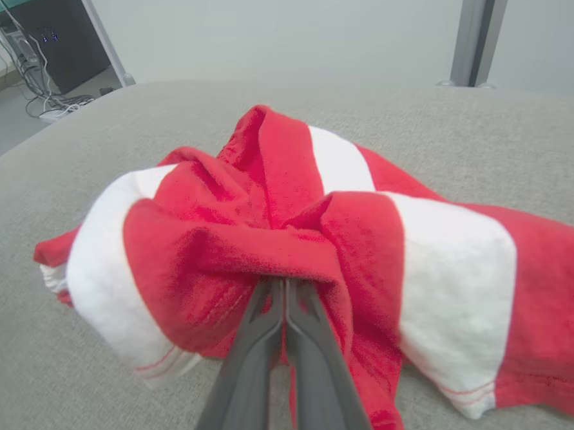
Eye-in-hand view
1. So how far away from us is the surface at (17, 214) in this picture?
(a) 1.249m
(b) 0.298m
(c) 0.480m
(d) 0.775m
b
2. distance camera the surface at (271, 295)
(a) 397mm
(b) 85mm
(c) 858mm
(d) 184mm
b
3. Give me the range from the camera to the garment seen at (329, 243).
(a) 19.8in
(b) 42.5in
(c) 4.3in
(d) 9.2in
c
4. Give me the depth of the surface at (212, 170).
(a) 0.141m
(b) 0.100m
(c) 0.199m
a
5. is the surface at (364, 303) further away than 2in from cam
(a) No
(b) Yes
b
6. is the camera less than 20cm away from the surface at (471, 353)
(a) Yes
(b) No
a
